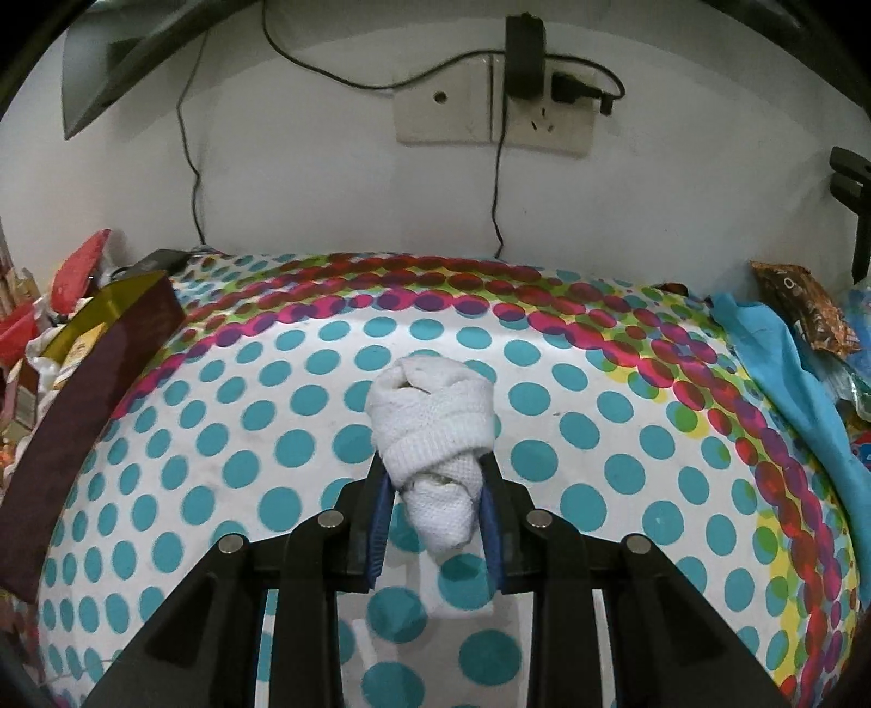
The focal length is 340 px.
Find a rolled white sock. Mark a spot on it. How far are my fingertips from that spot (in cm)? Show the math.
Where the fingertips would meet: pixel (437, 462), depth ≈ 12.9 cm
Rolled white sock: pixel (433, 431), depth ≈ 9.9 cm
Forward = object depth - fingertip depth = 9.9 - 12.9 = -3.0 cm
Right of the fingertips ≈ -0.1 cm
Down from the fingertips ≈ -1.8 cm
Distance = sqrt(forward^2 + right^2 + down^2) = sqrt((-3.0)^2 + (-0.1)^2 + (-1.8)^2) = 3.5 cm
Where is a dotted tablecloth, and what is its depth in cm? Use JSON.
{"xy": [599, 436], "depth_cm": 16.5}
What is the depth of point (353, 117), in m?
0.242
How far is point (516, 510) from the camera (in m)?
0.082
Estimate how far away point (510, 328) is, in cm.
23.5
